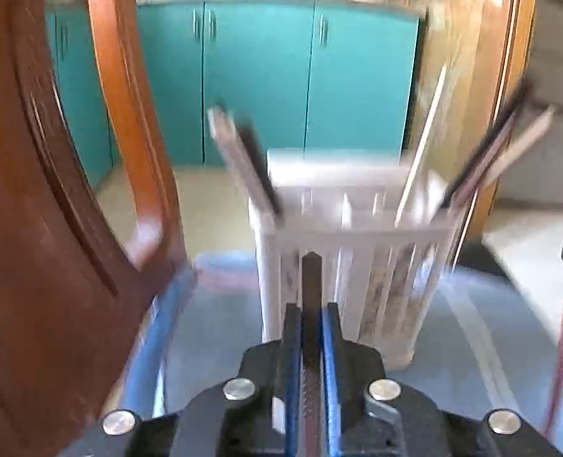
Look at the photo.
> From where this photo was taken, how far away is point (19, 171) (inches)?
5.9
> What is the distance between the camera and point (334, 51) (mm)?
1338
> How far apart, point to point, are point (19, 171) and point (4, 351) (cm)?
8.2
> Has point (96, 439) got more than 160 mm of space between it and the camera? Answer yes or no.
no
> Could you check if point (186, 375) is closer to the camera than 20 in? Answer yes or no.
yes
